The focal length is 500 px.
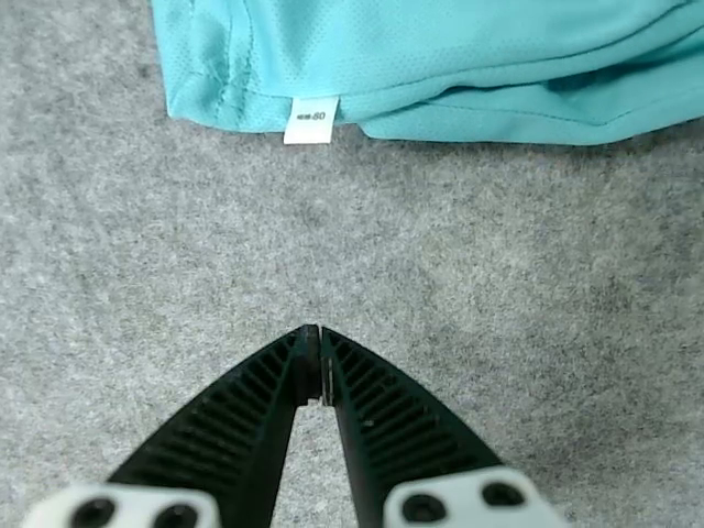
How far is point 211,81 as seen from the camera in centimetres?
15.1

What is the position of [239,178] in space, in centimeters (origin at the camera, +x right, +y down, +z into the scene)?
(-3.5, -2.8, 17.6)

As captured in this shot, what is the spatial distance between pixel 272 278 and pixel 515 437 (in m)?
0.121

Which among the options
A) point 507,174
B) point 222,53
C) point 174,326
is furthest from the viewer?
point 174,326

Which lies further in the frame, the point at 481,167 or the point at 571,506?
the point at 571,506

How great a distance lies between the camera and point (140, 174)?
176 millimetres

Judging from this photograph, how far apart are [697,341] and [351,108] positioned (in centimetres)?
16.0

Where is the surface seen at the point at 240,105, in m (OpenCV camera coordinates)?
(-0.030, -0.047, 0.154)

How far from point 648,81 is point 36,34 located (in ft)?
0.637

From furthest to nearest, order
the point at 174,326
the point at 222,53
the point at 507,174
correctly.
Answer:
the point at 174,326
the point at 507,174
the point at 222,53

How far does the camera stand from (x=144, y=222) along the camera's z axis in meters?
0.183

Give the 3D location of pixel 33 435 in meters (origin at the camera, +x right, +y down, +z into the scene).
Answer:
(-0.133, 0.077, 0.218)

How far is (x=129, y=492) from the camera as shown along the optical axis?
7.4 centimetres

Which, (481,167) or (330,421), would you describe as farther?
(330,421)

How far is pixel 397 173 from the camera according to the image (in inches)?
6.86

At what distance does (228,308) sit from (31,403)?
0.322 feet

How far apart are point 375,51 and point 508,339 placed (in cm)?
11.8

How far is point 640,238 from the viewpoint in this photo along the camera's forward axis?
180mm

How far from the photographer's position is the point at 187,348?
20.0cm

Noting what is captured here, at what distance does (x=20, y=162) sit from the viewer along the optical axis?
0.176 meters

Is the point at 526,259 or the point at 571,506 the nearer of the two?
the point at 526,259

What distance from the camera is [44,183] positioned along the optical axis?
0.178 metres

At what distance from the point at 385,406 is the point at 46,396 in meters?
0.176
